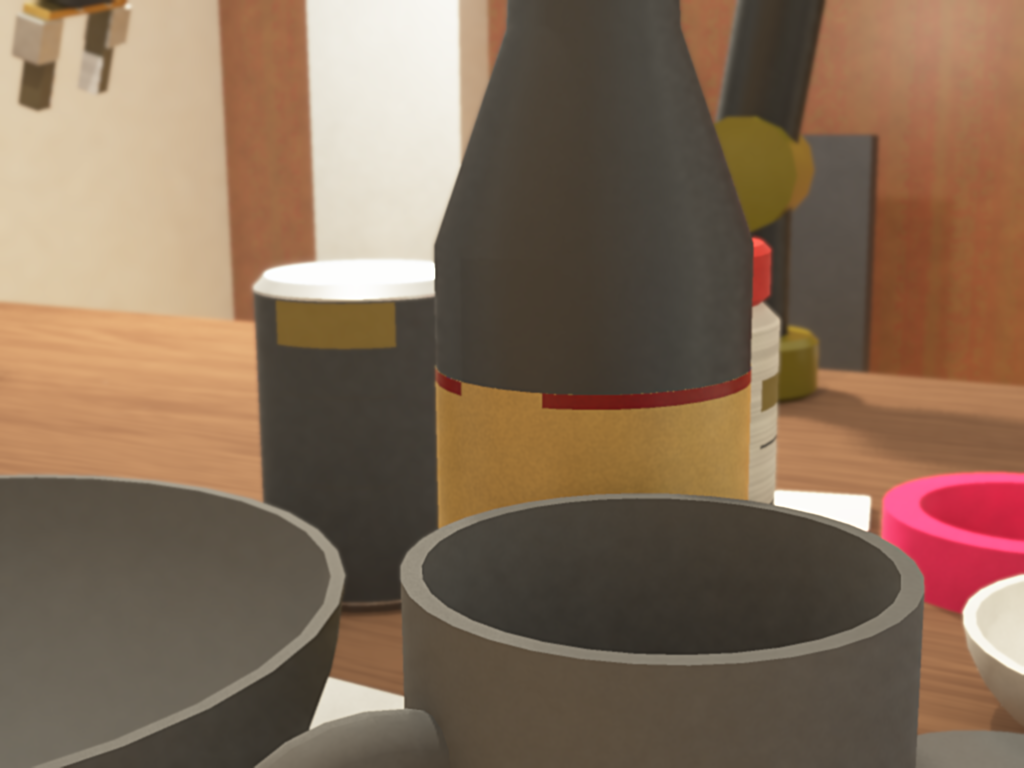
Question: Which has the larger depth value, the point at [367, 715] or the can seen at [351, 412]?
Answer: the can seen at [351, 412]

Question: Which has the larger depth value, the point at [442, 91] or the point at [463, 429]?
Answer: the point at [442, 91]

Question: Which has the larger depth value, the point at [990, 276] or the point at [180, 713]?
Answer: the point at [990, 276]

Question: Which has the larger depth value, the point at [663, 645] or the point at [969, 530]?
Answer: the point at [969, 530]

Question: Now find how far the point at [969, 530] is from the can seen at [351, 412].
Answer: about 0.244m

Question: Could you work out the distance between the point at [442, 91] and the point at [463, 429]?
Answer: about 1.428m

